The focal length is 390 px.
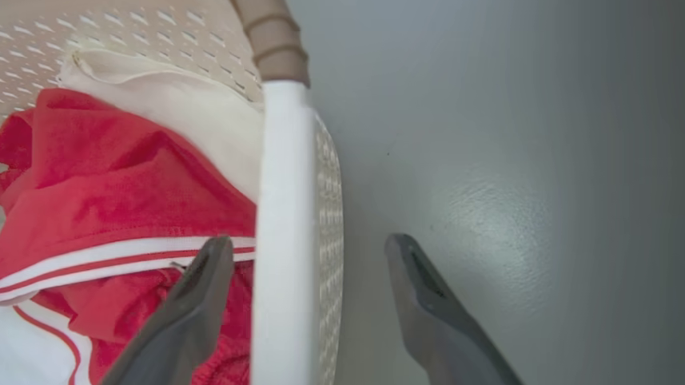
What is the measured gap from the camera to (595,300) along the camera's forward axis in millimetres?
187

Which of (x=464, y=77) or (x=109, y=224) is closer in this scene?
(x=109, y=224)

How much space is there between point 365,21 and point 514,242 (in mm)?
141

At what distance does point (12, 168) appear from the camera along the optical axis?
19.8cm

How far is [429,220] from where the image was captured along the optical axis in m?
0.207

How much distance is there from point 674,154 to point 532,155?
0.056 m

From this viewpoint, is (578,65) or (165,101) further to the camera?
(578,65)

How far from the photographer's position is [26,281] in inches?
5.67

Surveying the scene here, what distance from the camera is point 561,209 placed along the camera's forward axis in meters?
0.194

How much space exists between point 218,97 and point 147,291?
0.088 m

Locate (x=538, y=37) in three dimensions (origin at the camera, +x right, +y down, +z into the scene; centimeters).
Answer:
(9.4, -7.4, 20.3)

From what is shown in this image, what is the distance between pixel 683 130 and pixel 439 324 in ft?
0.573

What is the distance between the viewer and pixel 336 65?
8.86 inches

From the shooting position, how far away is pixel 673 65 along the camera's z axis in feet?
0.616

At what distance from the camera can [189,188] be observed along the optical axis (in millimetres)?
158

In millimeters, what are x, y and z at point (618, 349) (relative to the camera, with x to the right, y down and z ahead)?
(123, 71, 183)

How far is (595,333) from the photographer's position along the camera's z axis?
0.186m

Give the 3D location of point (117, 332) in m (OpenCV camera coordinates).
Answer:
(-0.091, 0.057, 0.145)

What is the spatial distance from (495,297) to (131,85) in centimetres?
19.6

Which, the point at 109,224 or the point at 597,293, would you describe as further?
the point at 597,293

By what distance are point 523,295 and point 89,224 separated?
0.197 m
